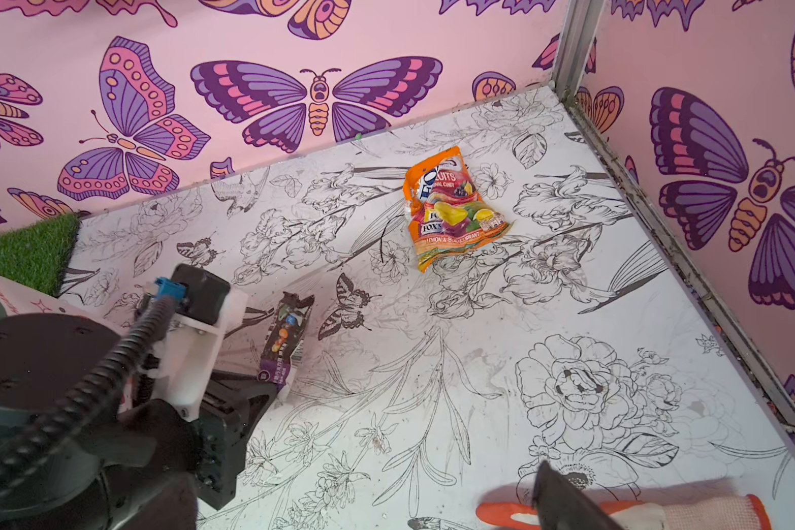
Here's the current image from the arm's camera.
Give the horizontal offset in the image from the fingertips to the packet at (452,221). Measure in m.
right by 0.103
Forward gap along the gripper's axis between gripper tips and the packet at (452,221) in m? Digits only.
0.349
